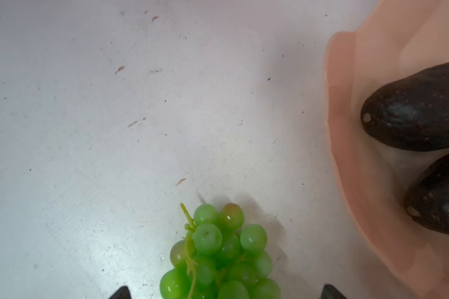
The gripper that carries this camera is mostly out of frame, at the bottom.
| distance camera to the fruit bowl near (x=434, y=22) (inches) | 7 |
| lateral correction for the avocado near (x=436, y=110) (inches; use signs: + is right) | 6 |
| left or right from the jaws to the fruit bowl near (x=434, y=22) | right |
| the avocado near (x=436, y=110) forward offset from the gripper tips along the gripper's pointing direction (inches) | 3 |
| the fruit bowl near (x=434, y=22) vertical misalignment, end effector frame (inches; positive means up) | 4 |
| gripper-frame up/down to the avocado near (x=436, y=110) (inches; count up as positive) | 2 |
